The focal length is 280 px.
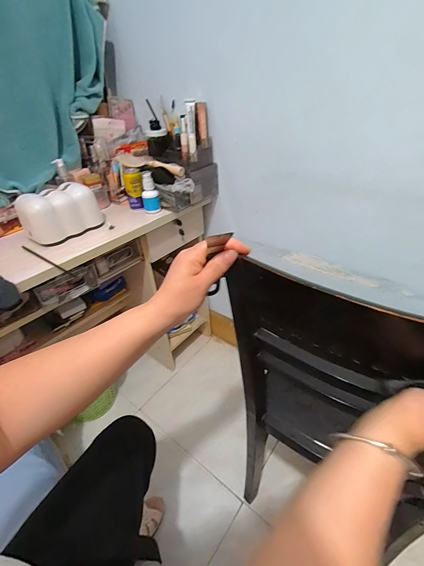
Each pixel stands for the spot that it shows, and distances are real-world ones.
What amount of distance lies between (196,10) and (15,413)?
1.104m

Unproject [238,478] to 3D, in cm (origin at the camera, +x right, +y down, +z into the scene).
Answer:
(8.3, 61.6, 87.7)

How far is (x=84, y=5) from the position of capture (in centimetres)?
82.1

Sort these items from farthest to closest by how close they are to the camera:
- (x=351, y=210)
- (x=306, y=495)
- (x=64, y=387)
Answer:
1. (x=351, y=210)
2. (x=64, y=387)
3. (x=306, y=495)

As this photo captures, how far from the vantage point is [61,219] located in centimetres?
73.4

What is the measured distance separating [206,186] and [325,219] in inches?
15.70

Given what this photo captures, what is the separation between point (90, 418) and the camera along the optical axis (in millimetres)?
1099

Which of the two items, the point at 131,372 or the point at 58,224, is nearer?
the point at 58,224

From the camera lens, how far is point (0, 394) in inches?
10.57

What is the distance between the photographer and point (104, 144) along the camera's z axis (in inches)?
35.52

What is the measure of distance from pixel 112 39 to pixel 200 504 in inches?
58.34

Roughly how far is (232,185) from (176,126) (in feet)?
0.845

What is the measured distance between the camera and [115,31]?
87.7cm

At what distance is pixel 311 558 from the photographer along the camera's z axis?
21.9 cm

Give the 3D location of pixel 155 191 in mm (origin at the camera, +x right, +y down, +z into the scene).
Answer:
(-172, -282, 857)

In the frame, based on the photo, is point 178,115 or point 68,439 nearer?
point 178,115

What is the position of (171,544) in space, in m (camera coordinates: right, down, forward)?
(-0.116, 0.742, 0.790)

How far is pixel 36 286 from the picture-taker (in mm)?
638

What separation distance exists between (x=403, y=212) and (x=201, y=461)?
984 millimetres

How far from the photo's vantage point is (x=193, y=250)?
338mm

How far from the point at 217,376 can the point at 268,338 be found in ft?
2.848

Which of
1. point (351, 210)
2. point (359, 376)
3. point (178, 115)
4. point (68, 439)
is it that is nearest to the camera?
point (359, 376)
